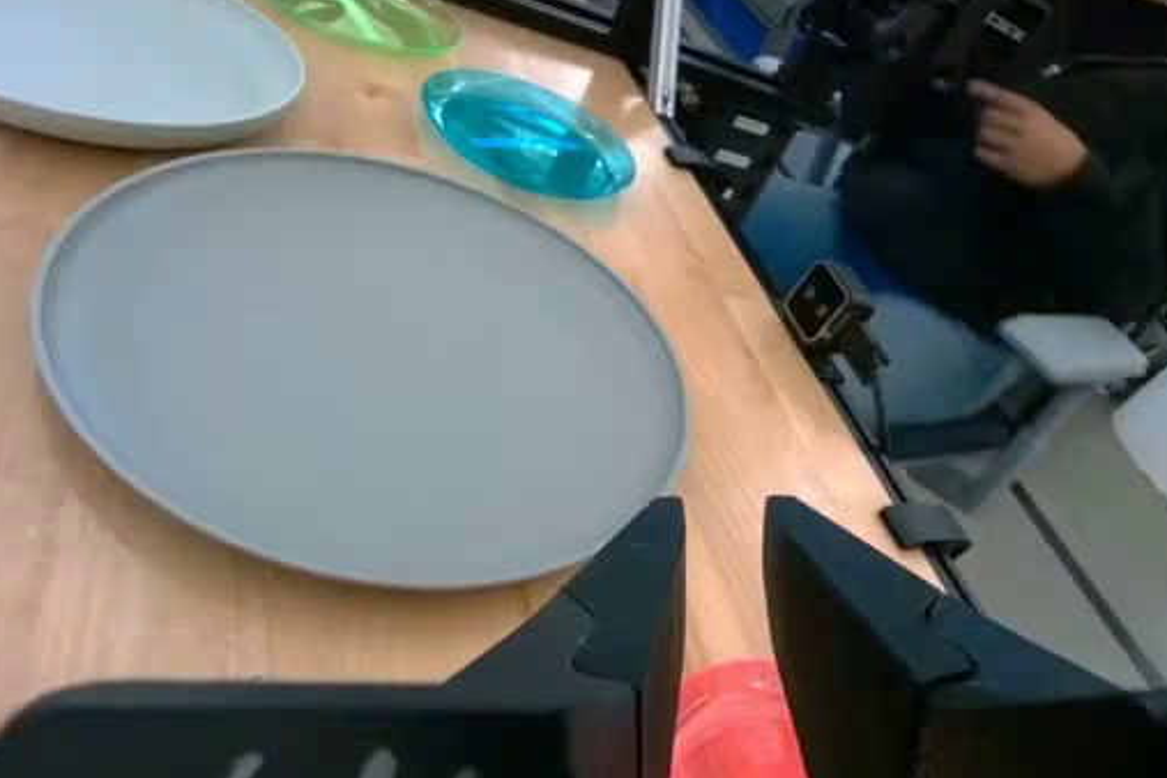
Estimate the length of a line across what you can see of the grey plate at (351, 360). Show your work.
Real span ≈ 26.1 cm
Opposite edges: (43, 264), (674, 475)
Apparent span = √((674 - 43)² + (475 - 264)²) = 665 px
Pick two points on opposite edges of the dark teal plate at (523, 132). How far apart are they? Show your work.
Real span ≈ 15.6 cm
Opposite edges: (422, 89), (630, 182)
Apparent span = √((630 - 422)² + (182 - 89)²) = 228 px
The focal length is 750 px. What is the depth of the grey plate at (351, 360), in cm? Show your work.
Distance = focal length × real span / apparent span = 750 × 26.1 / 665 = 29.4 cm
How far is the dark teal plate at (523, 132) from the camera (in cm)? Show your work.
Distance = focal length × real span / apparent span = 750 × 15.6 / 228 = 51.3 cm
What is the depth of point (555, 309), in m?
0.393
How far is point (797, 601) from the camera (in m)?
0.088
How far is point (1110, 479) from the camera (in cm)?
219.6
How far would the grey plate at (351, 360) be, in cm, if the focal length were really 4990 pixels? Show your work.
Distance = focal length × real span / apparent span = 4990 × 26.1 / 665 = 195.8 cm
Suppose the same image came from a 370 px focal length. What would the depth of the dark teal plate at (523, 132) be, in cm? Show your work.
Distance = focal length × real span / apparent span = 370 × 15.6 / 228 = 25.3 cm
